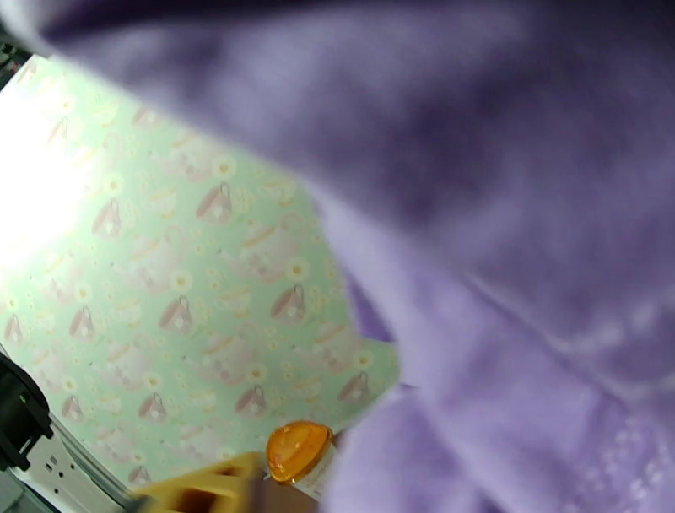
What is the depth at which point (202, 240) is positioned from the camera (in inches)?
19.92

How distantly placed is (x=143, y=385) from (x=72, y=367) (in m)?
0.143

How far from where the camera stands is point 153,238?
1.593 ft

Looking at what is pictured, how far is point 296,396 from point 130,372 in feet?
0.958

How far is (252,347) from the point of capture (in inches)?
21.89

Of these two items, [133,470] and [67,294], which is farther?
[133,470]

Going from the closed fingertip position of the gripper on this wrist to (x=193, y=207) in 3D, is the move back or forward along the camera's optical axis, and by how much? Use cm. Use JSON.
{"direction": "forward", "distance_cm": 40.3}

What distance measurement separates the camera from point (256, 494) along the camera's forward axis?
66 mm

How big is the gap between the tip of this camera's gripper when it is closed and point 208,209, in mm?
471

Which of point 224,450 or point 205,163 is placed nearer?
point 205,163

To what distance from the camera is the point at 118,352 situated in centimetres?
50.4

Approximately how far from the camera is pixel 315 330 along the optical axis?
578mm

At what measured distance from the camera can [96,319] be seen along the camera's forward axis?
48.5 cm

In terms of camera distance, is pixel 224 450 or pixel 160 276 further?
pixel 224 450

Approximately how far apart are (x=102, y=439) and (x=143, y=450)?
8.8 centimetres

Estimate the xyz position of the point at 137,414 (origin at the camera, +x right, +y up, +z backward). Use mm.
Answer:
(-336, -240, -531)

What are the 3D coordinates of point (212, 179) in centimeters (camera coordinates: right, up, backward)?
(-16.8, 14.8, -49.3)

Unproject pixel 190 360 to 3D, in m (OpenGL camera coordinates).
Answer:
(-0.219, -0.131, -0.535)

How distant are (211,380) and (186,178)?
323 mm

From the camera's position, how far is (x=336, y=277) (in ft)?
1.862

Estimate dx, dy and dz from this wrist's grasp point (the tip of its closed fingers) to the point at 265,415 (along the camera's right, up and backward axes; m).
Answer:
(-0.108, -0.188, -0.494)

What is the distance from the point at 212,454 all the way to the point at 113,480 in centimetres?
24.2

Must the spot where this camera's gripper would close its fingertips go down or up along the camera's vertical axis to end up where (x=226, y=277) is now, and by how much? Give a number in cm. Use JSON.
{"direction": "up", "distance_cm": 5.3}

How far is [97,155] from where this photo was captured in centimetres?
43.3

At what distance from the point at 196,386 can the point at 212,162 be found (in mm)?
360
